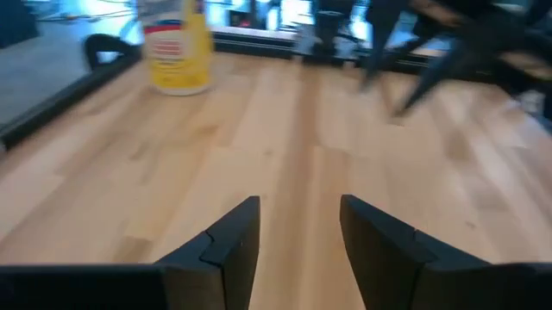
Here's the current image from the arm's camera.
(1) How far sideways must you move the gripper to be aligned with the bottle?
Solution: 15.3 cm to the left or so.
(2) If we only count the gripper's forward direction, how far is the bottle from the fingertips?
Solution: About 33.1 cm.
(3) In the wrist camera image, does the gripper need to move up or down to point straight at the bottle?
Solution: Up in the wrist-cam view.
